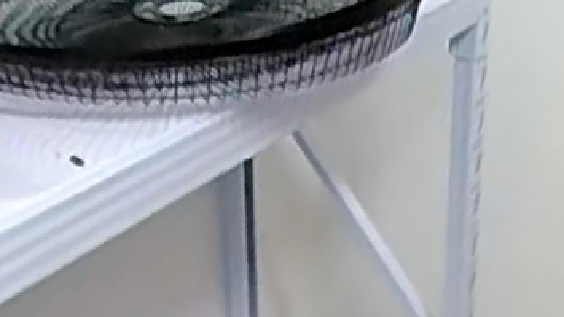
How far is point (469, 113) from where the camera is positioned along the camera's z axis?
1.339 meters

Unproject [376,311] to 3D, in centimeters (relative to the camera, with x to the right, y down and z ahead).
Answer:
(19.2, 31.0, 206.9)

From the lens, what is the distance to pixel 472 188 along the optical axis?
4.523 feet

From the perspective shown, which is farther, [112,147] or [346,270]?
[346,270]

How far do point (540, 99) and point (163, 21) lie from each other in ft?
2.902

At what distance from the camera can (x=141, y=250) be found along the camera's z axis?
1435 mm

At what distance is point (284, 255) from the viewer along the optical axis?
1.887m

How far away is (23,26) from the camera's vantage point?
41.64 inches

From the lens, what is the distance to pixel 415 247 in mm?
1815

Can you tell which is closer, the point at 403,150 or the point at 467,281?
the point at 467,281

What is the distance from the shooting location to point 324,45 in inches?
34.04

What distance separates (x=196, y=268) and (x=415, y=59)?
0.519 meters

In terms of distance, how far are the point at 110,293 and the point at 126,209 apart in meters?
0.673

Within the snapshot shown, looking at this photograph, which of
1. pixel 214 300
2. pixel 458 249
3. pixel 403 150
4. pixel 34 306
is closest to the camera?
pixel 34 306

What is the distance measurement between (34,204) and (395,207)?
1.186 metres

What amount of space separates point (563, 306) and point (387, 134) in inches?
16.81

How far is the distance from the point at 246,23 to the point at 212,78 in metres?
0.192

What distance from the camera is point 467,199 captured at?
138.2cm

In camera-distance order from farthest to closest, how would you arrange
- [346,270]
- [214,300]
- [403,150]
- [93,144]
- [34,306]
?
1. [346,270]
2. [403,150]
3. [214,300]
4. [34,306]
5. [93,144]

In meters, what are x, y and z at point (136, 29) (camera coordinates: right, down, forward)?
(-0.147, -0.130, 1.014)

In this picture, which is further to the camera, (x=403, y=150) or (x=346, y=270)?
(x=346, y=270)

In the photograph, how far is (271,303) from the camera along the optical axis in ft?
6.172

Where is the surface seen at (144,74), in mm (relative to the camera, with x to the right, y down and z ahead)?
(-111, -68, 811)
